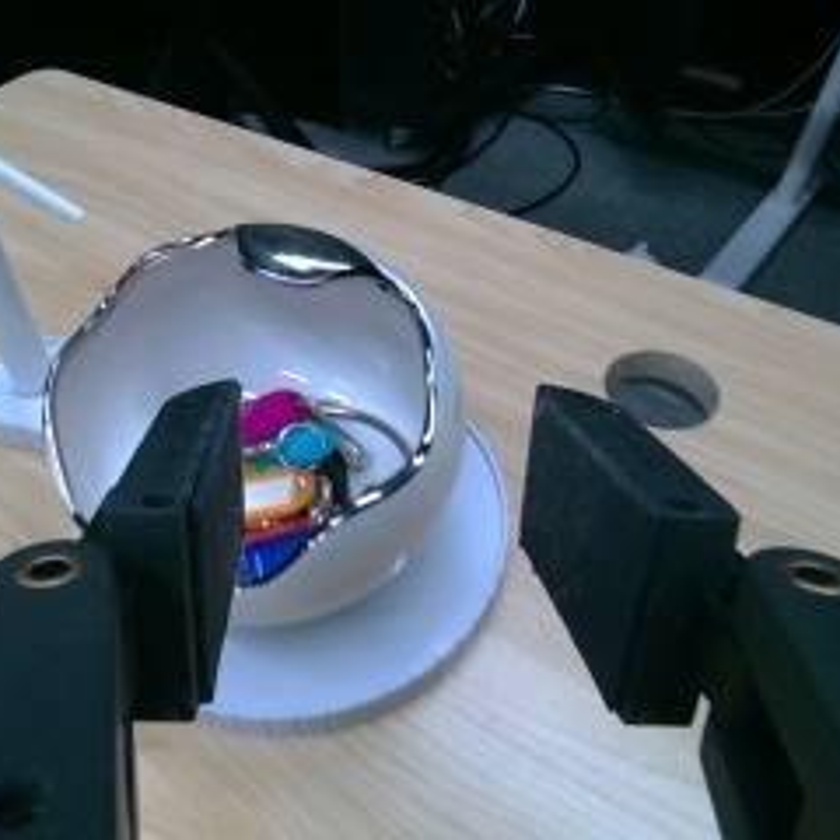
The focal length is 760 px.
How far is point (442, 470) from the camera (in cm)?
22.4
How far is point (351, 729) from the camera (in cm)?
25.4
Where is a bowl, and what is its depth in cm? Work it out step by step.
Location: (257, 306)
Edges: (99, 308), (430, 524)
Span in pixels = √((430 - 99)² + (524 - 308)²) = 395 px
Physical span ≈ 13.5 cm
Depth = focal length · physical span / span in pixels = 760 · 13.5 / 395 = 26.0 cm
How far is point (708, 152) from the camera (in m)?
1.652
